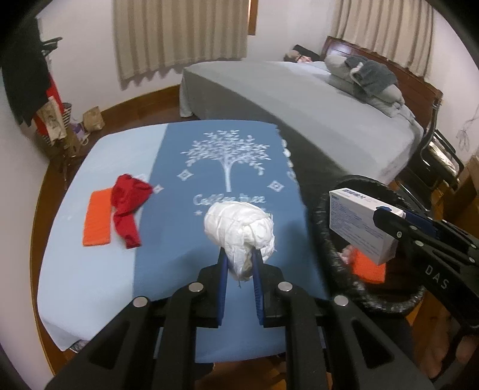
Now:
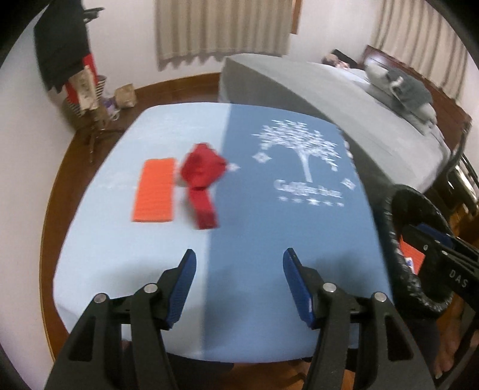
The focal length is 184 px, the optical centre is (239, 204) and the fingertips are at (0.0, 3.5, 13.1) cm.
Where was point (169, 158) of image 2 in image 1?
[108, 189]
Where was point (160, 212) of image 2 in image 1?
[101, 236]
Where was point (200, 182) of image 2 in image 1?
[122, 210]
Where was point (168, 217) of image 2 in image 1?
[107, 239]
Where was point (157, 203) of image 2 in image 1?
[99, 229]
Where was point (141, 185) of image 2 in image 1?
[88, 214]
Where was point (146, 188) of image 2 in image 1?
[92, 217]
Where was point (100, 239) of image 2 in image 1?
[64, 262]
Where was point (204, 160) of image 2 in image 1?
[125, 190]
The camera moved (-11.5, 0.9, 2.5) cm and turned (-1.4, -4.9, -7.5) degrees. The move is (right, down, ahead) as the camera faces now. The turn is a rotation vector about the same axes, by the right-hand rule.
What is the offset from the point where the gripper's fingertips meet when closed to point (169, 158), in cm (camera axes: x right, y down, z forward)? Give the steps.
Match in image 1: (108, 189)
Lens distortion: too large to triangulate
Depth ≈ 31.7 cm
Right of the camera ≈ -13.0 cm
Down from the camera ≈ -8.5 cm
Offset = (right, down, depth) - fingertips = (-13.0, -8.5, 31.7) - (0.0, 3.5, 13.1) = (-13.0, -12.0, 18.6) cm
Between the fingers? no
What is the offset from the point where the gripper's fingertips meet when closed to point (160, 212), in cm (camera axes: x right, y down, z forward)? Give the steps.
Match in image 1: (101, 236)
Lens distortion: too large to triangulate
Depth ≈ 25.8 cm
Right of the camera ≈ -11.9 cm
Down from the camera ≈ 1.3 cm
Offset = (right, down, depth) - fingertips = (-11.9, 1.3, 25.8) - (0.0, 3.5, 13.1) = (-11.9, -2.2, 12.7) cm
Between the fingers? no
